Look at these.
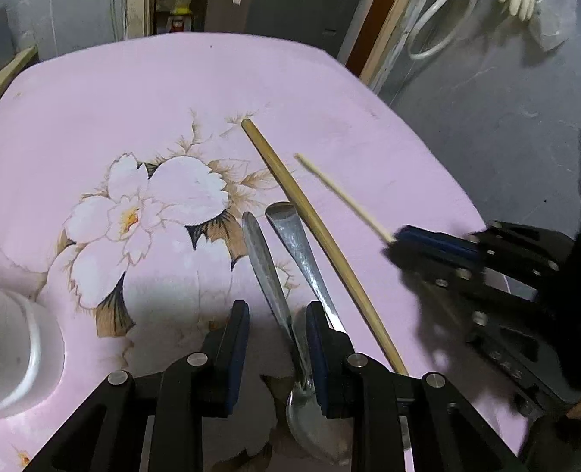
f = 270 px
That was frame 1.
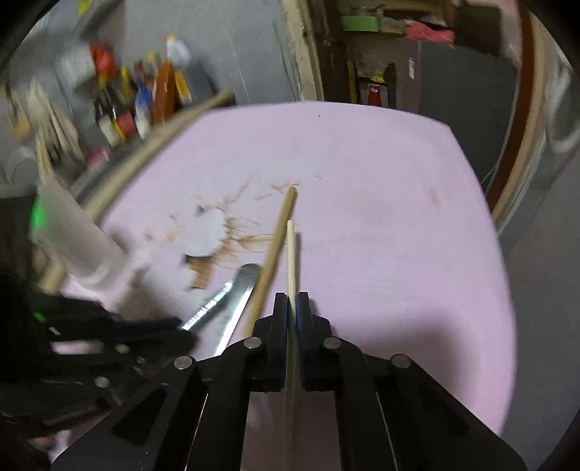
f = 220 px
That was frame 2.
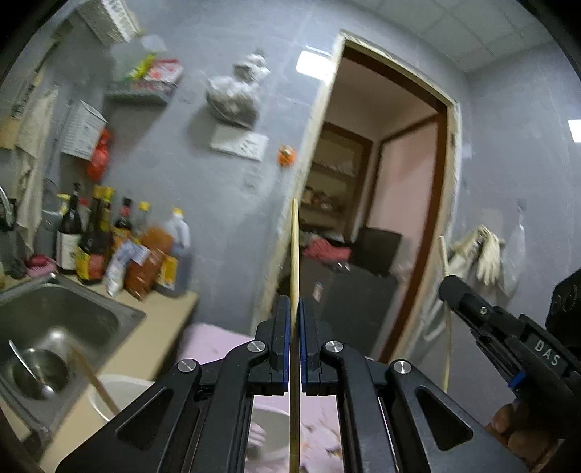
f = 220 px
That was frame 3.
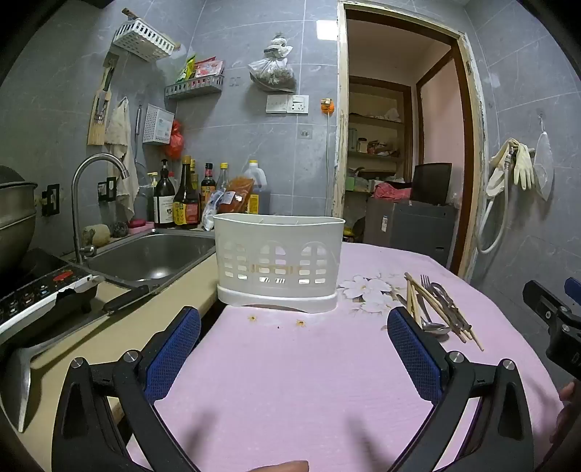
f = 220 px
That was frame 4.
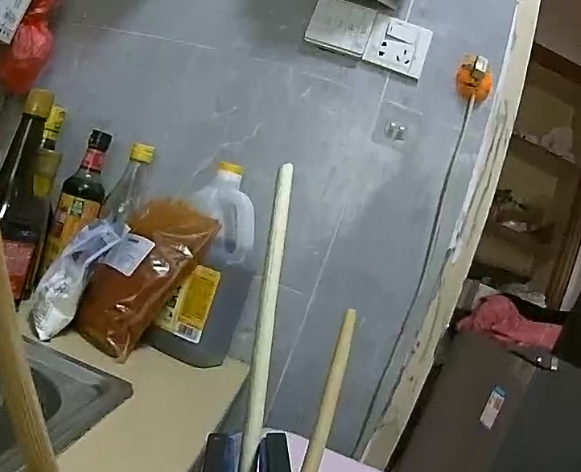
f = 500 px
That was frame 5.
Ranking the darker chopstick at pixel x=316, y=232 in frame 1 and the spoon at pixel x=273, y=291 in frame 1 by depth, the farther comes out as the darker chopstick.
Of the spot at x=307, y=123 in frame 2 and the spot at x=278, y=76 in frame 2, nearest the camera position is the spot at x=307, y=123 in frame 2.
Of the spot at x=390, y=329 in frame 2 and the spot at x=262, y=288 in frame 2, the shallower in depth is the spot at x=390, y=329 in frame 2.
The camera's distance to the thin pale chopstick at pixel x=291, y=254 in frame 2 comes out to 148 mm.
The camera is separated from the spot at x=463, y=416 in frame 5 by 1235 mm.
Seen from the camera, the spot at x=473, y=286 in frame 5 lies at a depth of 1858 mm.
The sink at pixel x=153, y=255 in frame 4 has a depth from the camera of 666 mm.
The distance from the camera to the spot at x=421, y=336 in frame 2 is 101 mm.
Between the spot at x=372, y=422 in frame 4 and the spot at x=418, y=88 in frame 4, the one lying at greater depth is the spot at x=418, y=88 in frame 4.
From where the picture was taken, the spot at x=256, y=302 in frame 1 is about 125 mm away.
